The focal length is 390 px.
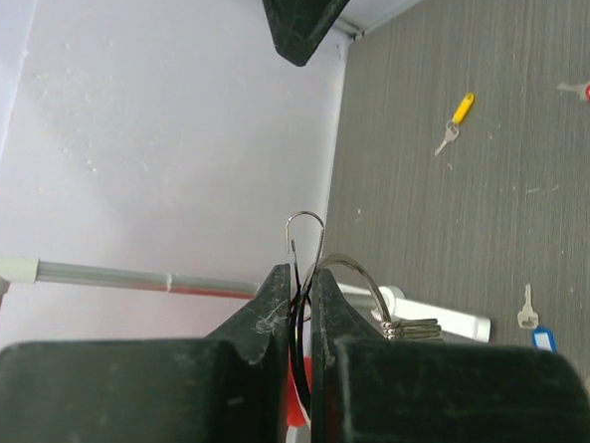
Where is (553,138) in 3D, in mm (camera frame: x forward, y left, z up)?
(466, -316, 101)

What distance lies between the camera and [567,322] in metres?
0.419

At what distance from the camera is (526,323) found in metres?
0.453

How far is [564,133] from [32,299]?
76.8 cm

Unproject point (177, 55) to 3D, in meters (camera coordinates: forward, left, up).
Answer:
(0.708, 0.211, 0.299)

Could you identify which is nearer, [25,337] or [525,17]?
[525,17]

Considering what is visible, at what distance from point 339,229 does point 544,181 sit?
0.396 meters

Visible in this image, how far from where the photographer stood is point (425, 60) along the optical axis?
67.3 centimetres

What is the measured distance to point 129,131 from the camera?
2.184 ft

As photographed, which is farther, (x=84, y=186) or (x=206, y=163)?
(x=206, y=163)

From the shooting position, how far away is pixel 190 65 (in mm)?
719

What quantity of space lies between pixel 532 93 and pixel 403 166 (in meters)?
0.225

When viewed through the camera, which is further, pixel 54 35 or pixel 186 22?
pixel 186 22

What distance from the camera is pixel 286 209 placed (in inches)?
32.37

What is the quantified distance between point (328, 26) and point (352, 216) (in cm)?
64.3

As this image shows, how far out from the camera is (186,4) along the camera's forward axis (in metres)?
0.716

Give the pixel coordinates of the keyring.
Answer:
[368, 277]

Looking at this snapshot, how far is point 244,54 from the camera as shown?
775mm
